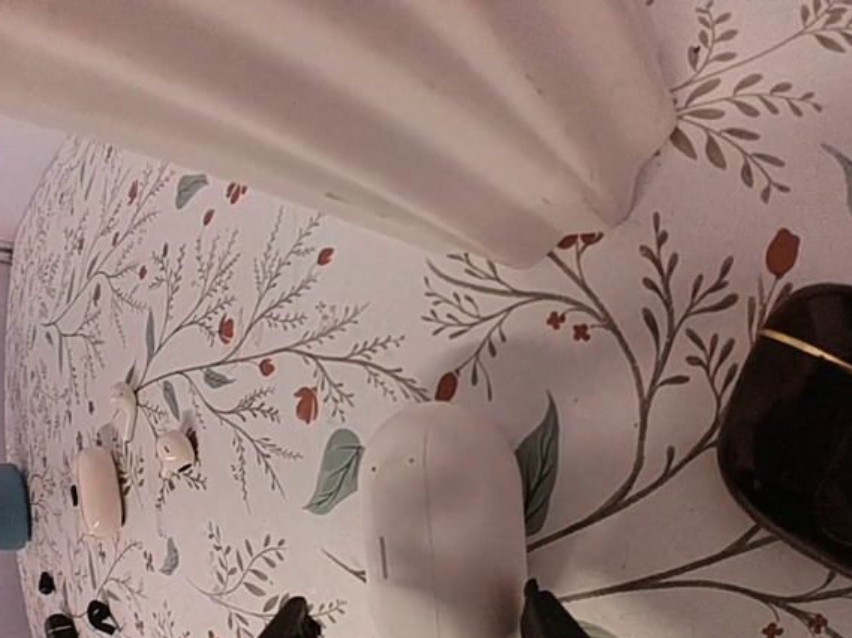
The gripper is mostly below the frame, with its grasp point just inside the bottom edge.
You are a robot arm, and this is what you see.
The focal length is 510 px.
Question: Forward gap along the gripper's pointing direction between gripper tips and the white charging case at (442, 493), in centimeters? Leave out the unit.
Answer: 1.4

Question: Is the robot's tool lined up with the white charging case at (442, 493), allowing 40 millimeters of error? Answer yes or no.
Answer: yes

